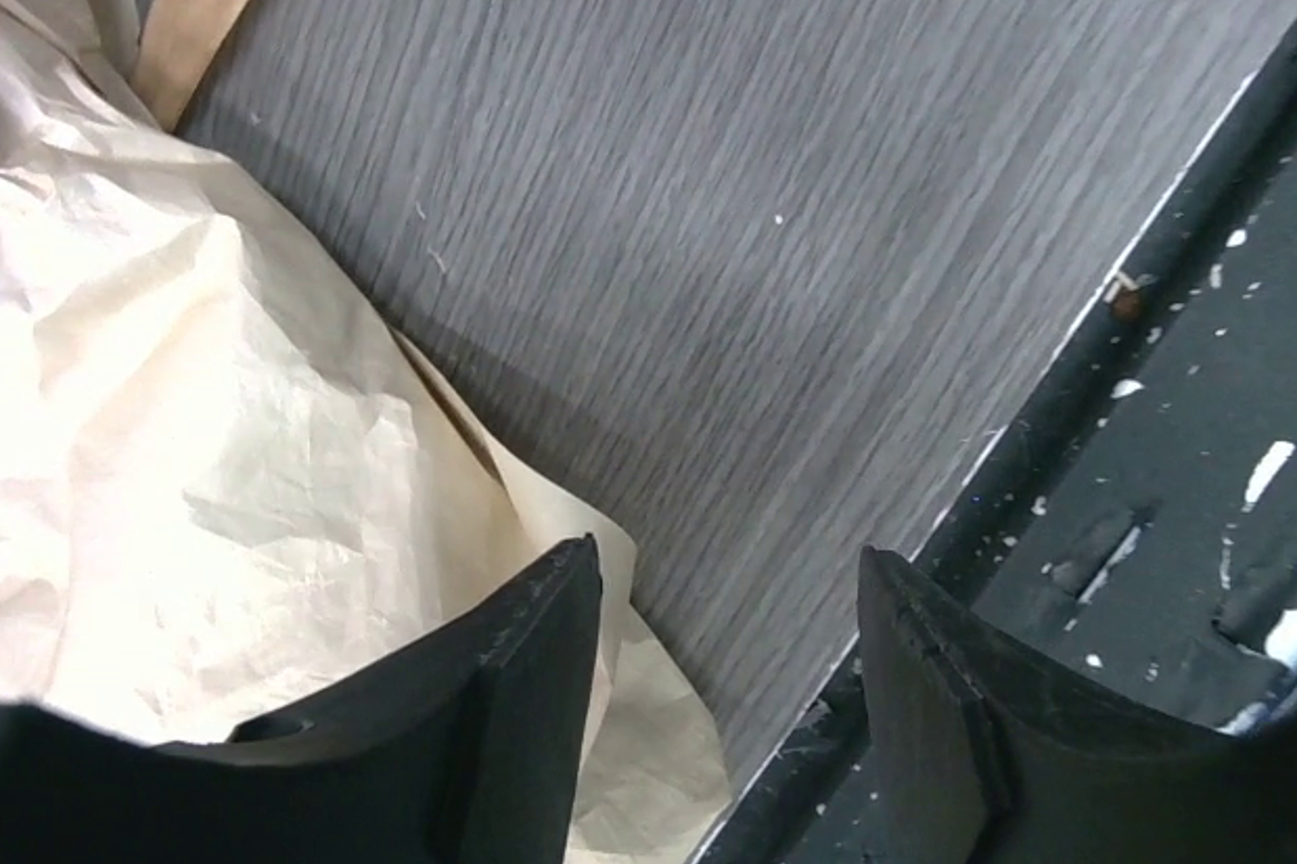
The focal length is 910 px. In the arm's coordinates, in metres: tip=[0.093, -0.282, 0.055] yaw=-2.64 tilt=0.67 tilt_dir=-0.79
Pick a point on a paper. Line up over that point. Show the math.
Paper: at (208, 496)
Spot straight below the gripper: (766, 499)
Error right in the image ≈ -0.086 m
Error up in the image ≈ 0.010 m
Image right, in the arm's axes = (cos(yaw), sin(yaw)) = (cos(-2.64), sin(-2.64)) = (-0.877, -0.481)
Image up, in the arm's axes = (-sin(yaw), cos(yaw)) = (0.481, -0.877)
Move = error right × image right + error up × image up = -0.086 × (-0.877, -0.481) + 0.010 × (0.481, -0.877) = (0.080, 0.033) m
New position = tip + move = (0.093, -0.282) + (0.080, 0.033) = (0.173, -0.249) m
Distance to move = √(0.080² + 0.033²) = 0.087 m
Lined up to begin with (within 0.02 m)? 0.087 ≥ 0.02, so no
